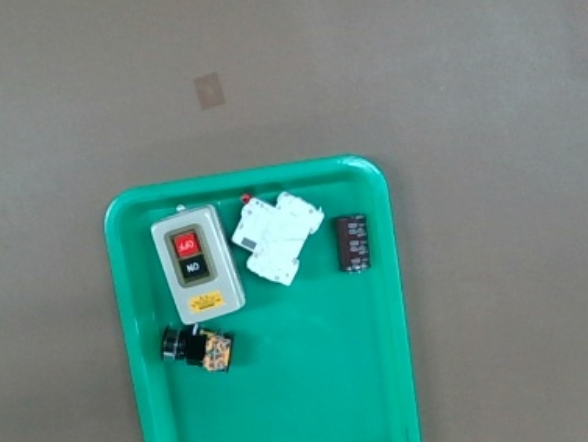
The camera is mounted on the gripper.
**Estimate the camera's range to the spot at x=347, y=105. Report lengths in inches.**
Roughly 22.4 in.

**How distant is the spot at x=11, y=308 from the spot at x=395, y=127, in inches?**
Roughly 16.4 in.

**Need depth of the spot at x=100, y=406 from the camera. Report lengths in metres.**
Roughly 0.600 m.

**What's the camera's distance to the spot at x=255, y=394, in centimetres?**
Roughly 59.4 cm.

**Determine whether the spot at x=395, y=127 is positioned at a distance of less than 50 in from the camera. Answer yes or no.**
Yes.

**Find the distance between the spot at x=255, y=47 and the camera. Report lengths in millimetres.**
Roughly 565 mm.

